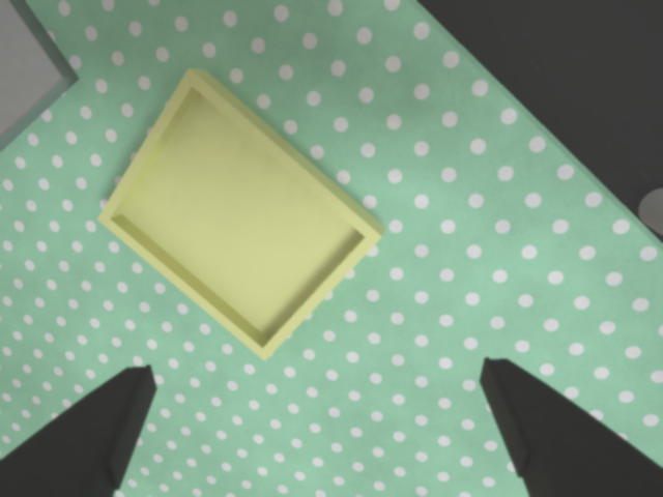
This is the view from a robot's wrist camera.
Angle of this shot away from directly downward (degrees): 22
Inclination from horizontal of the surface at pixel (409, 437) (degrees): 0
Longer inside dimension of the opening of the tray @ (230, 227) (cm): 8.3
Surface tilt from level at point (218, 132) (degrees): 0
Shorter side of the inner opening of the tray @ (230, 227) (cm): 6.7
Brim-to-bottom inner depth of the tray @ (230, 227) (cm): 0.8
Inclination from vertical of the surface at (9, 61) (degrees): 90
